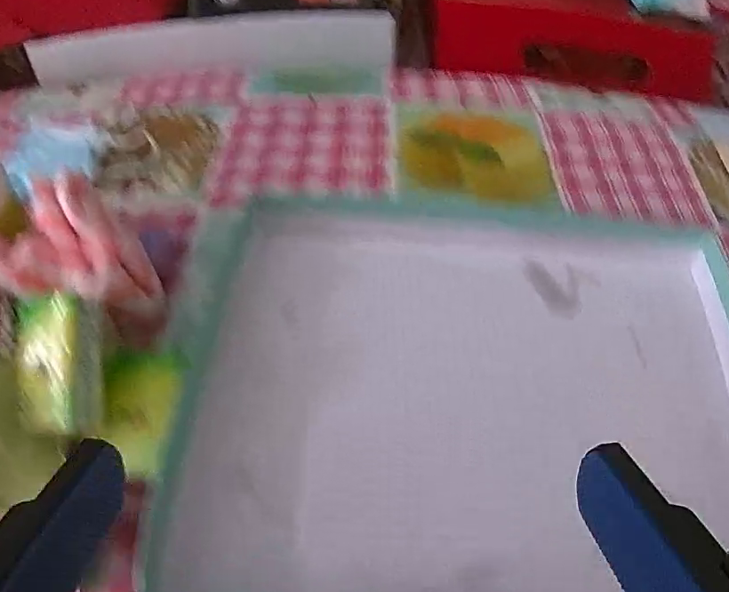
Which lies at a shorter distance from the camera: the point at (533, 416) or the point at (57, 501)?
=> The point at (57, 501).
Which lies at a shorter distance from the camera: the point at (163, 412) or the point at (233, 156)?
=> The point at (163, 412).
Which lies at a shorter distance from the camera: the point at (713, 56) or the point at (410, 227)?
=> The point at (410, 227).
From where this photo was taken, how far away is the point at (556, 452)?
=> 24.4 centimetres.
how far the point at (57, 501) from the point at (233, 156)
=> 34.0 centimetres.
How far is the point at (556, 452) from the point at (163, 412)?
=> 18.6 centimetres.
